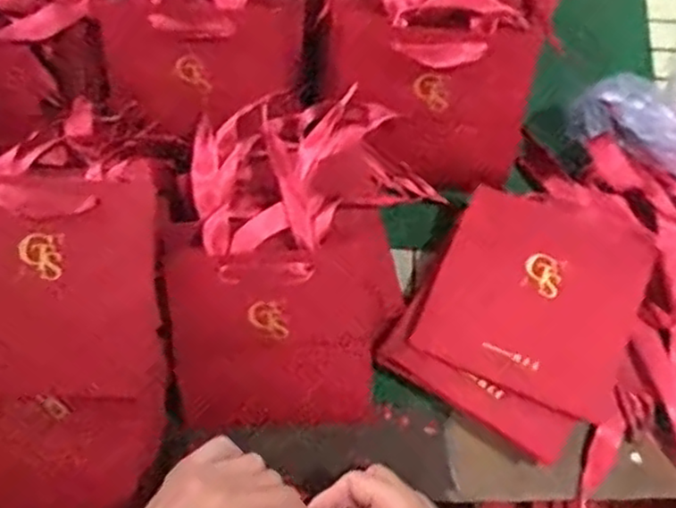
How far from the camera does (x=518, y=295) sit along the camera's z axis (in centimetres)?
51.0

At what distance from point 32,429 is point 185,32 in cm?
30.2

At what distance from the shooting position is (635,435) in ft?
1.684

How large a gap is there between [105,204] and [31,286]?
72mm

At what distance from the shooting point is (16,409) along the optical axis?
46.0 centimetres

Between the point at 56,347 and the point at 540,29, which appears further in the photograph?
the point at 540,29

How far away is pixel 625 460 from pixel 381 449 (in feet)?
0.577

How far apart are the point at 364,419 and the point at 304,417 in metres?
0.045

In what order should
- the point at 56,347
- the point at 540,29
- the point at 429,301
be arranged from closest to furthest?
the point at 56,347
the point at 429,301
the point at 540,29

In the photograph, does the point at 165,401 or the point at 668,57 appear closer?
the point at 165,401

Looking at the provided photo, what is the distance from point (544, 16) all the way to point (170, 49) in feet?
0.967

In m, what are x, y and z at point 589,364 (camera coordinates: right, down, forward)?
(0.176, 0.077, 0.493)

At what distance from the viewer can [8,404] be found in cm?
45.8

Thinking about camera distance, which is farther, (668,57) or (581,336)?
(668,57)

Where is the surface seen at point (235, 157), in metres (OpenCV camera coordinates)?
(-0.074, -0.069, 0.500)

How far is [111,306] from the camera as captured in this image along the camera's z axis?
1.541ft

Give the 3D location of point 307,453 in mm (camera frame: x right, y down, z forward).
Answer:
(-23, 148, 515)

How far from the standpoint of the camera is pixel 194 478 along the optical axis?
16.98 inches

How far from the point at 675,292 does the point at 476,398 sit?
16.2 centimetres

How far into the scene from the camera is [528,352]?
1.622 ft

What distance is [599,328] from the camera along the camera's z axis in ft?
1.645

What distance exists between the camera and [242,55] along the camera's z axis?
1.723 ft

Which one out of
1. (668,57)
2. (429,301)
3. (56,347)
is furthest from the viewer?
(668,57)
